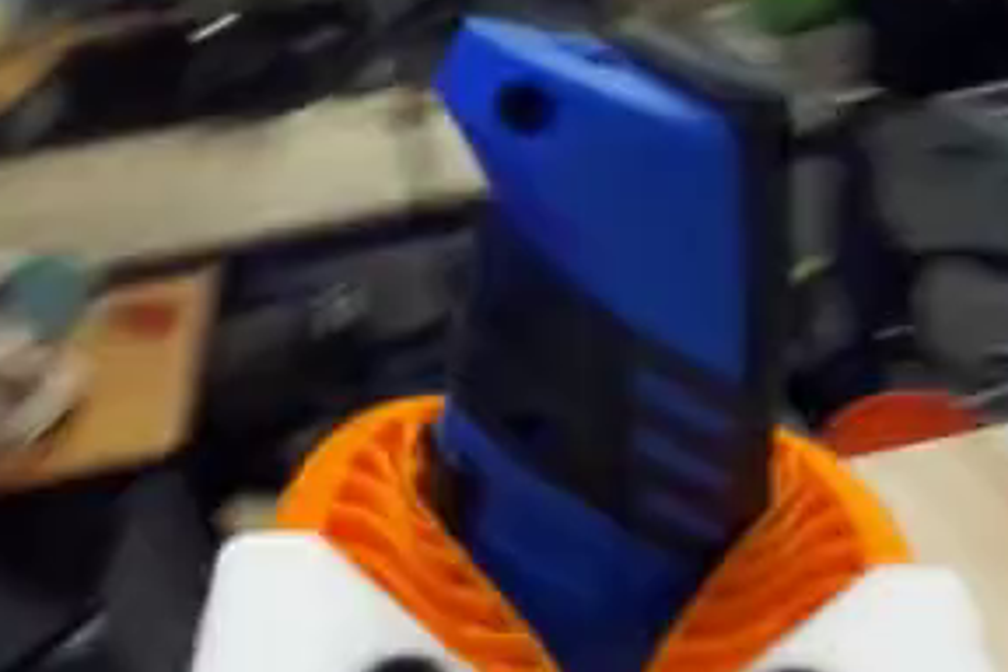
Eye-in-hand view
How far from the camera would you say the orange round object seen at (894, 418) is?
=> approximately 1238 millimeters
